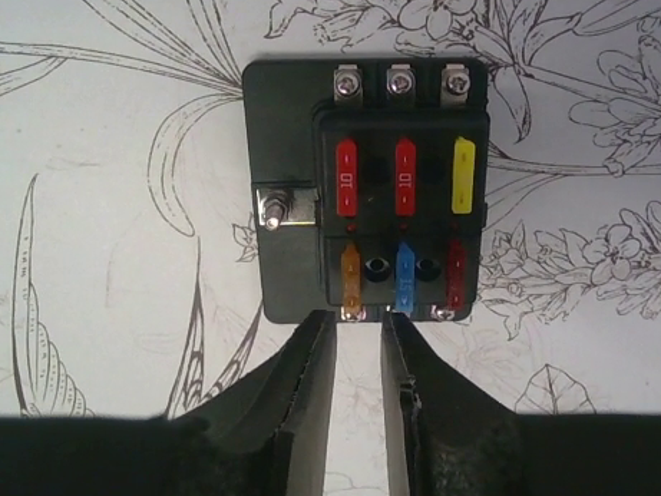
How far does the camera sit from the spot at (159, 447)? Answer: 3.4 centimeters
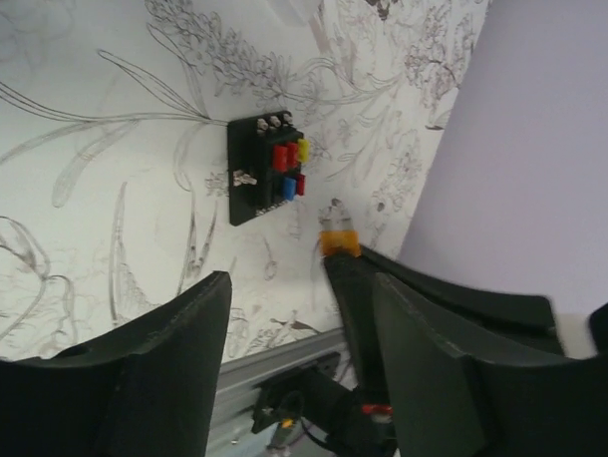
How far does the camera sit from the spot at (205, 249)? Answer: 30.9 centimeters
